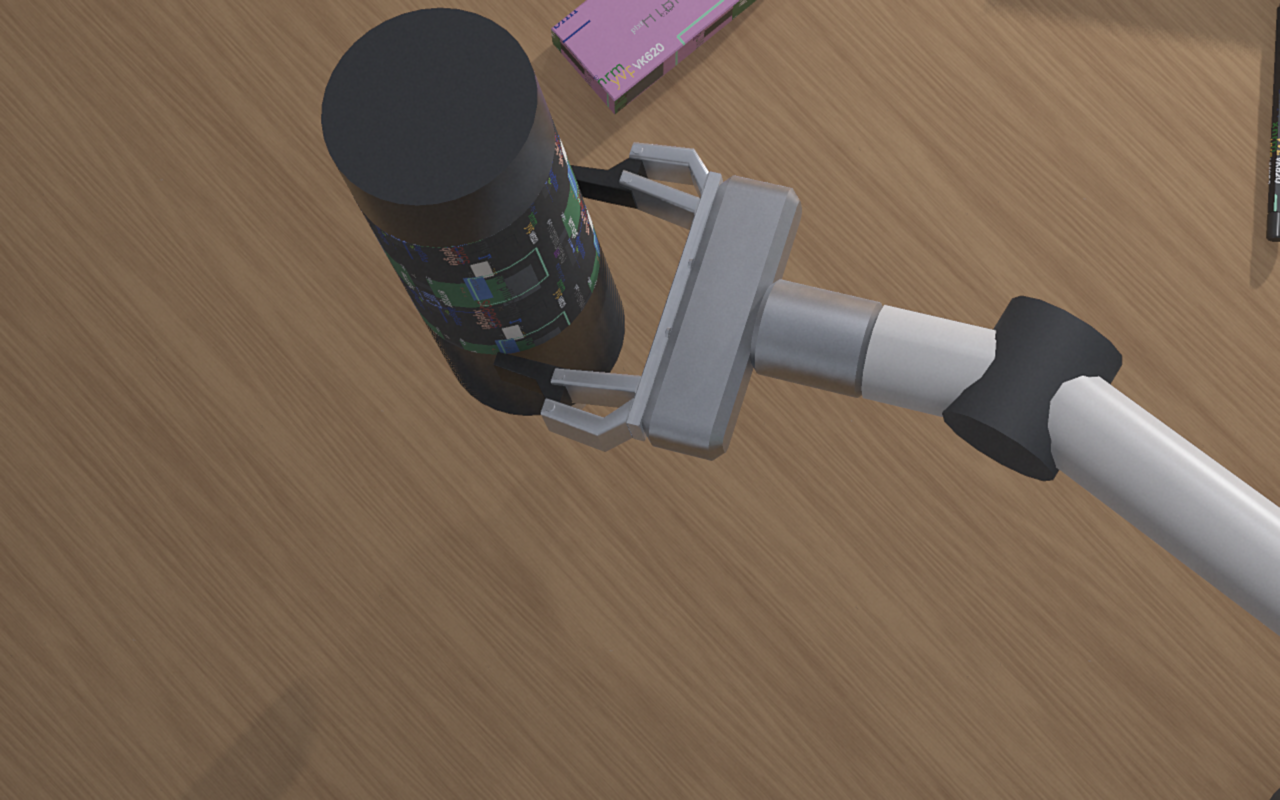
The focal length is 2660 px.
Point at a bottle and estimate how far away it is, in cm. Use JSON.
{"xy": [473, 199], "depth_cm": 104.3}
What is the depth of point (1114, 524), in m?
1.381
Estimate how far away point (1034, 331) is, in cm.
112.1
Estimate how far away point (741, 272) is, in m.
1.166
